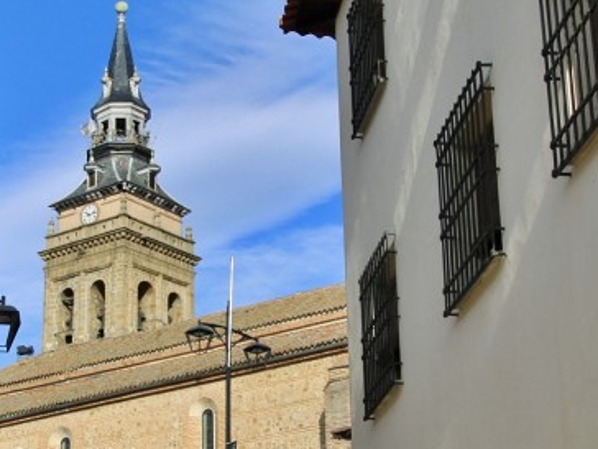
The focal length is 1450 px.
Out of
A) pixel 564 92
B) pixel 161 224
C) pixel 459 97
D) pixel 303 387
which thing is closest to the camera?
pixel 564 92

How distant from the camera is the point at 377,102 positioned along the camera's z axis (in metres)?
11.1

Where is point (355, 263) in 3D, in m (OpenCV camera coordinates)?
(0.46, 0.32, 11.82)

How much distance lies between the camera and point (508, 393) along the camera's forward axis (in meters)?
7.53

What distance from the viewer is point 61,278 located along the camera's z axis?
69437 millimetres

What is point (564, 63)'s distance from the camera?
6935 mm

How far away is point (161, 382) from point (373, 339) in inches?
1185

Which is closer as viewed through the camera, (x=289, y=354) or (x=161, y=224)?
(x=289, y=354)

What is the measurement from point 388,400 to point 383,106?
2204 mm

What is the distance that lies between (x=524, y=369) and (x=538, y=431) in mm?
371

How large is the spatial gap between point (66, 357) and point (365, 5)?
39.7 m

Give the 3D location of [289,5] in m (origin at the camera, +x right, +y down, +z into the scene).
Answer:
(-0.08, -1.94, 12.91)

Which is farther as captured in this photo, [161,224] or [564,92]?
[161,224]

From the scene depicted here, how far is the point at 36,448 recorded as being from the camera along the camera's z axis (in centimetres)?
4353

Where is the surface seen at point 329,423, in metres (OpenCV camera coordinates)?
(0.76, 5.02, 36.47)

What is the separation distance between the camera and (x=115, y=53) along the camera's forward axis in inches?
2993

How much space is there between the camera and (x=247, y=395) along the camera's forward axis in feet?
129

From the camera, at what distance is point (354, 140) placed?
12.1m

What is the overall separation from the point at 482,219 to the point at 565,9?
1.59 meters

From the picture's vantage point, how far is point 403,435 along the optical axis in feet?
32.6

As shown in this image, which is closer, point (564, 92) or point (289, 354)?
point (564, 92)

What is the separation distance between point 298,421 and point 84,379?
34.1ft

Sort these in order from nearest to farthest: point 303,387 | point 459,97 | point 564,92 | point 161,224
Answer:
point 564,92, point 459,97, point 303,387, point 161,224
